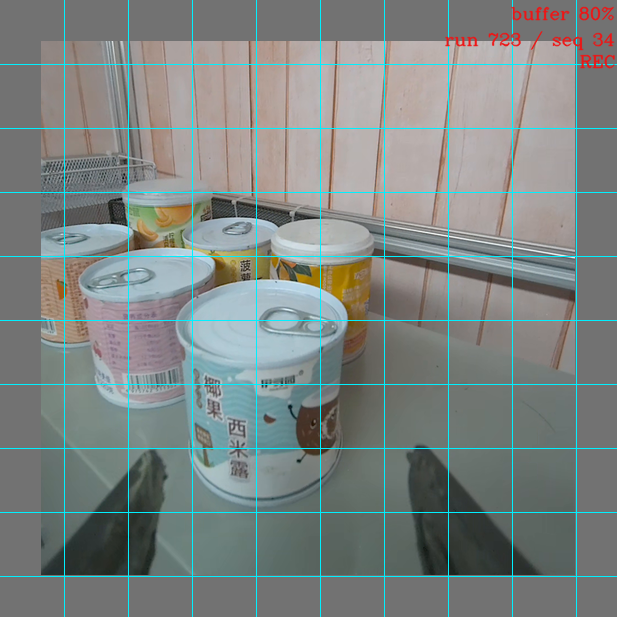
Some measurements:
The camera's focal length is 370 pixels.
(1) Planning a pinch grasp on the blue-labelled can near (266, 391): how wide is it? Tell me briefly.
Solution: Close to 0.063 m.
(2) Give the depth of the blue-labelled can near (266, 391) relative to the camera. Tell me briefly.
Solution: It's about 0.136 m away.
